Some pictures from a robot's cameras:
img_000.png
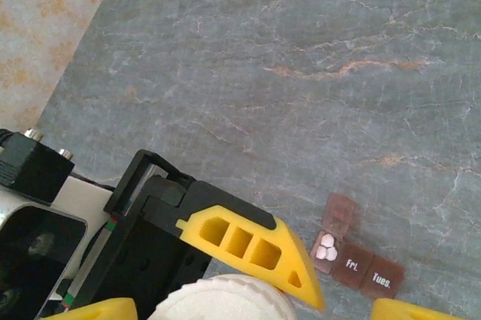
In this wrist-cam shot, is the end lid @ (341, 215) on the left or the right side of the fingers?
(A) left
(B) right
B
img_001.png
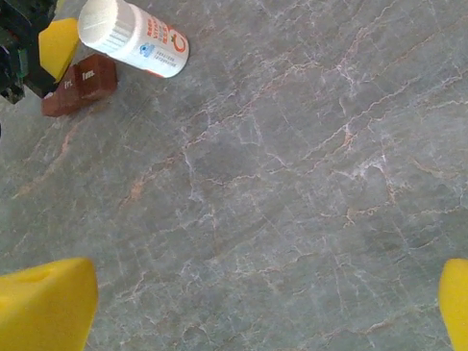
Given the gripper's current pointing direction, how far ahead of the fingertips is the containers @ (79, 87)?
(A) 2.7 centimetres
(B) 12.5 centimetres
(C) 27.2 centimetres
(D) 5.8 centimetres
C
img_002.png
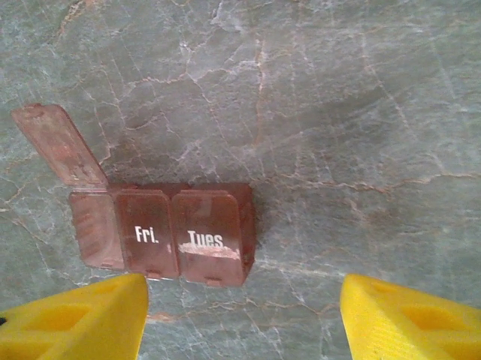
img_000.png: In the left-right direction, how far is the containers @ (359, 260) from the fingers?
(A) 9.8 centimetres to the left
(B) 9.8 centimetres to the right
B
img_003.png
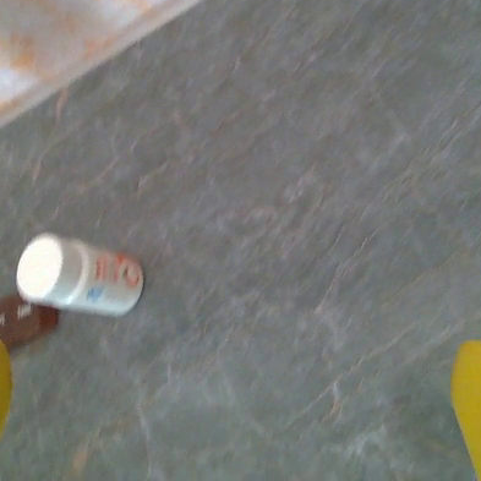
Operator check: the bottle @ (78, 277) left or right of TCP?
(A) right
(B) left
B
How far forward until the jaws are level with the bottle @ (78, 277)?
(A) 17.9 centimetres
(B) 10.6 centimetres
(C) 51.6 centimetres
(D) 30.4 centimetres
A
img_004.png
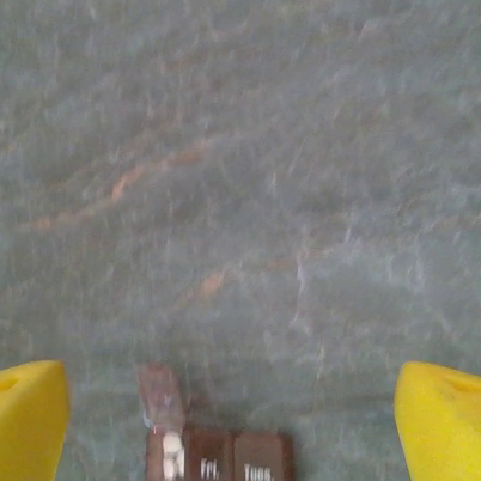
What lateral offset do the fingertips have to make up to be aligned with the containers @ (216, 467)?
0.8 centimetres to the left.
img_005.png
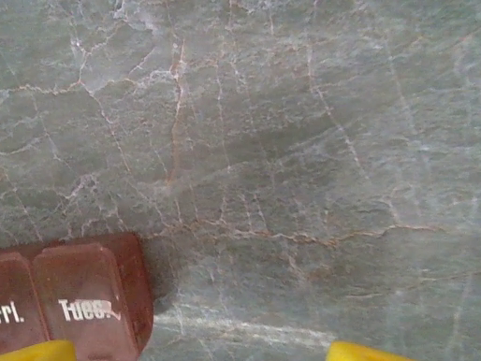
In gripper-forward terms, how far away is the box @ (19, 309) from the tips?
2.4 centimetres.
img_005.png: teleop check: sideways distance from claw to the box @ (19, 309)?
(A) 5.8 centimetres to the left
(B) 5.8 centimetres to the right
A
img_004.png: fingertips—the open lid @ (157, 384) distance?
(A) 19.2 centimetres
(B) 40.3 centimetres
A
